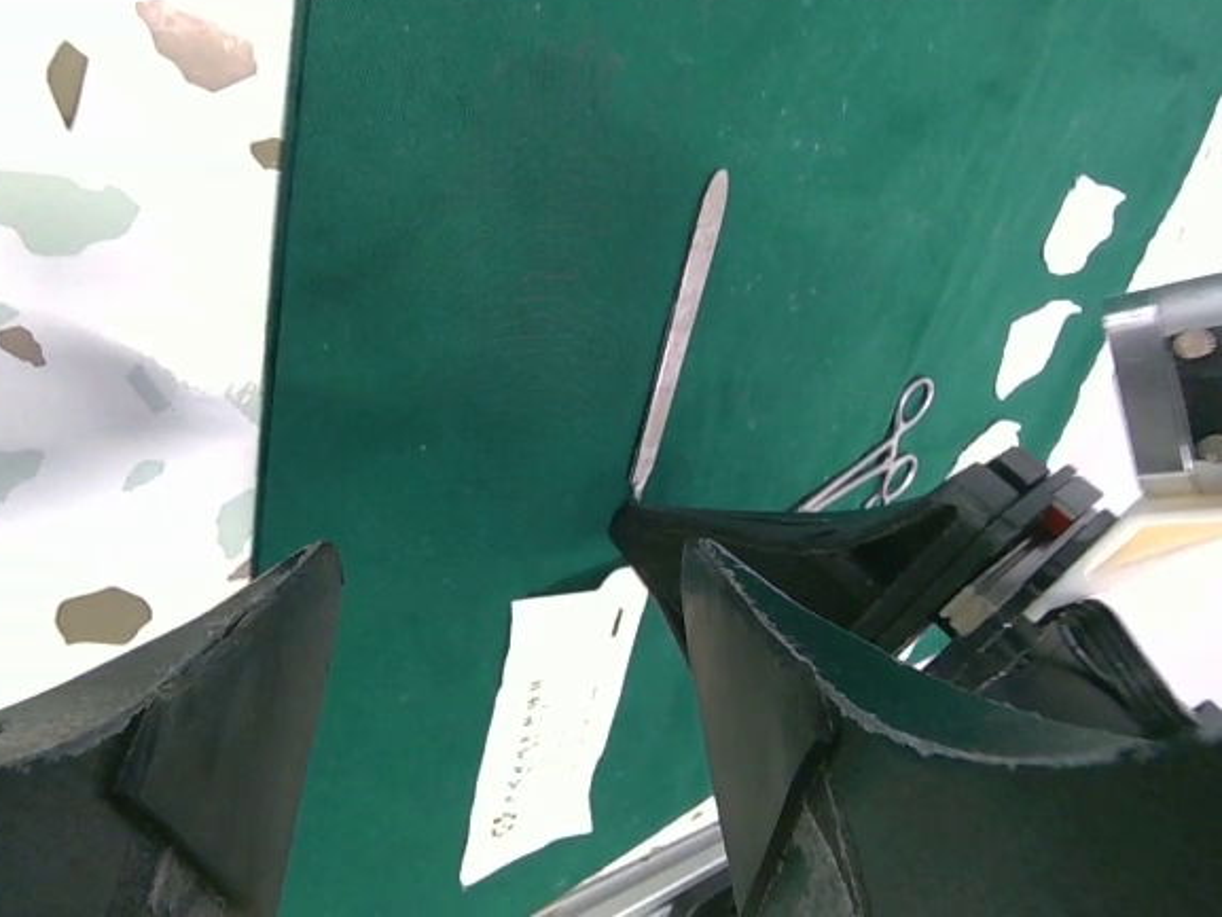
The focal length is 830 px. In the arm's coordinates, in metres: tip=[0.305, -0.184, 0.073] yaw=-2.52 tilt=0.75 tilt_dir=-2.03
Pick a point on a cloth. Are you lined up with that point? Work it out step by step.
Cloth: pixel (528, 79)
Where the gripper would land if it went straight down: (350, 419)
Error right in the picture ~ 0.051 m
Error up in the picture ~ 0.069 m
Picture right, in the arm's axes = (cos(yaw), sin(yaw)) = (cos(-2.52), sin(-2.52)) = (-0.813, -0.582)
Picture up, in the arm's axes = (-sin(yaw), cos(yaw)) = (0.582, -0.813)
Move = error right * picture right + error up * picture up = 0.051 * (-0.813, -0.582) + 0.069 * (0.582, -0.813) = (-0.001, -0.086) m
Target = tip + move = (0.305, -0.184) + (-0.001, -0.086) = (0.304, -0.270) m
Distance to move = sqrt((-0.001)**2 + (-0.086)**2) = 0.086 m
Lined up (within 0.02 m)? 0.086 >= 0.02, so no
